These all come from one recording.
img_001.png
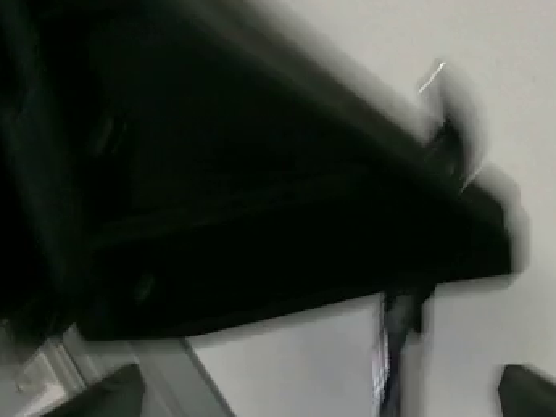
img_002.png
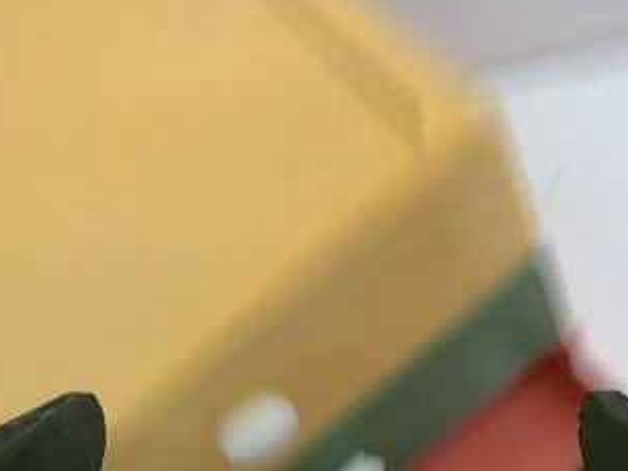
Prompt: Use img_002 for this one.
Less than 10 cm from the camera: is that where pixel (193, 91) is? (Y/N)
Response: N

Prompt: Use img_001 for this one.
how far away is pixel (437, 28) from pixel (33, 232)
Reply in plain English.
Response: The 3D distance between pixel (33, 232) and pixel (437, 28) comes to 26.1 cm.

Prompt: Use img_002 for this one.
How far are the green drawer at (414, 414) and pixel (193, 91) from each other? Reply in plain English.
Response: Between the green drawer at (414, 414) and pixel (193, 91), the distance is 12.4 cm.

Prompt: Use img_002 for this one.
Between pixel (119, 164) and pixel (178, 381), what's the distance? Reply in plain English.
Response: A string stretched from pixel (119, 164) to pixel (178, 381) would measure 7.1 cm.

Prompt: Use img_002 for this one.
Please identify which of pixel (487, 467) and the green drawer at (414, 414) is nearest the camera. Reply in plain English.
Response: Of pixel (487, 467) and the green drawer at (414, 414), nearest the camera position is the green drawer at (414, 414).

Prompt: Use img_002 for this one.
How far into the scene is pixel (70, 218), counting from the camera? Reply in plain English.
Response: The photo places pixel (70, 218) at a depth of 22.3 cm.

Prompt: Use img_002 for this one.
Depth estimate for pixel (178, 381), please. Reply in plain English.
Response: Pixel (178, 381) has a depth from the camera of 18.3 cm.

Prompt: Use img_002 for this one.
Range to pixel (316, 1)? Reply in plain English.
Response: The camera sees pixel (316, 1) at a depth of 22.4 cm.

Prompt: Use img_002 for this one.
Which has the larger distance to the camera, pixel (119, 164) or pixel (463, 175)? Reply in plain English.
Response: Of the two, pixel (119, 164) and pixel (463, 175), the farther is pixel (119, 164).

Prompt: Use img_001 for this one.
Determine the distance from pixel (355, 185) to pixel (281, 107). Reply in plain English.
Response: The distance separating pixel (355, 185) and pixel (281, 107) is roughly 2.1 cm.

